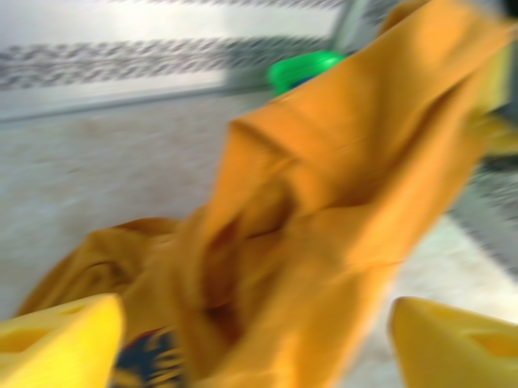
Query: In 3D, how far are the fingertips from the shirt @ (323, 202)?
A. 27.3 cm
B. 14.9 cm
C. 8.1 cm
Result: C
